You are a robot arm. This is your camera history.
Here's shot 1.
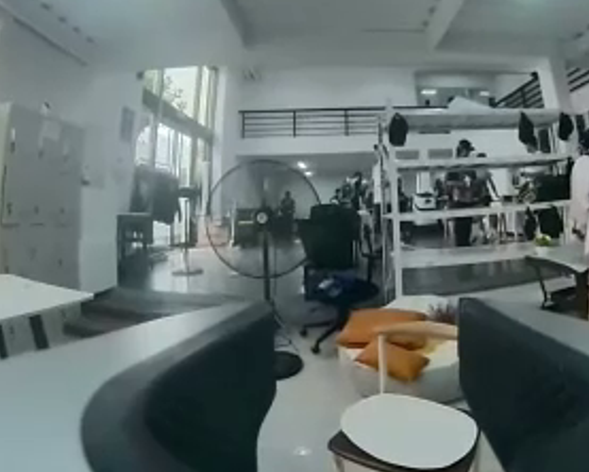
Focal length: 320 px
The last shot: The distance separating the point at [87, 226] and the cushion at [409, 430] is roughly 343 centimeters.
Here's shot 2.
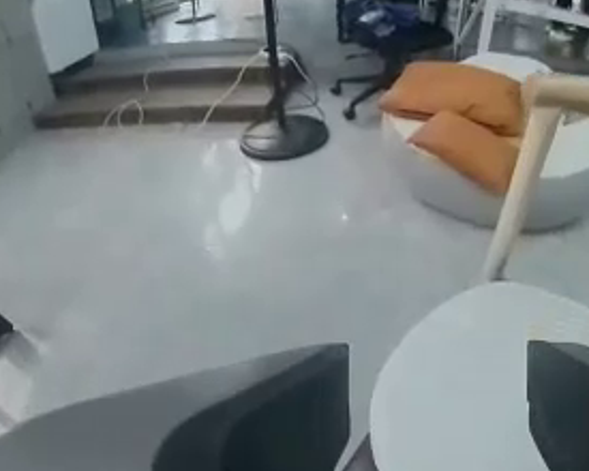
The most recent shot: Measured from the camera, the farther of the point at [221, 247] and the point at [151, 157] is the point at [151, 157].
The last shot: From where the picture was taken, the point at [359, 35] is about 141 centimeters away.
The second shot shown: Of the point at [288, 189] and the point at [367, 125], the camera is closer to the point at [288, 189].
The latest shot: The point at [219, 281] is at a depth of 107 centimeters.
